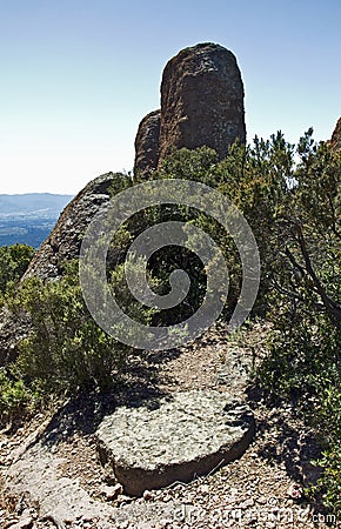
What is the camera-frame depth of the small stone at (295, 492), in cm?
394.9
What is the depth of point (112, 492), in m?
4.375
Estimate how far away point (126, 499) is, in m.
4.289
